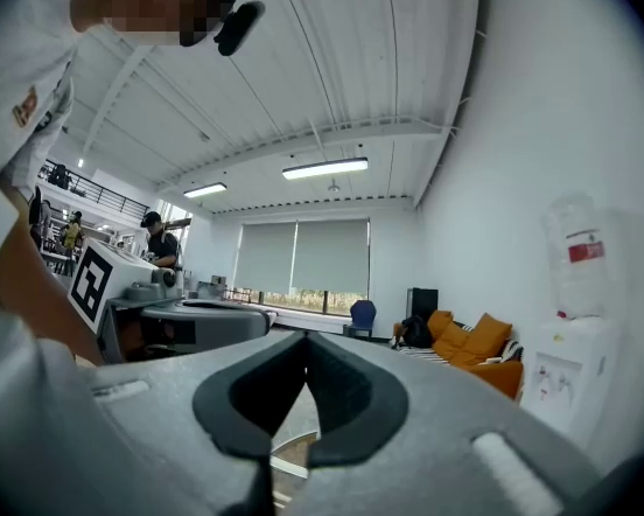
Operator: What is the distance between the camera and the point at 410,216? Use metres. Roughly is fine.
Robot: 3.6
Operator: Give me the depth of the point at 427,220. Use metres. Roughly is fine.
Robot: 3.1
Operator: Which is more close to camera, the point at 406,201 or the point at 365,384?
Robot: point at 365,384
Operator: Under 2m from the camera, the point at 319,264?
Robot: No.
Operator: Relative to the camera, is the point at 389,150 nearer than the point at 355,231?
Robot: Yes.
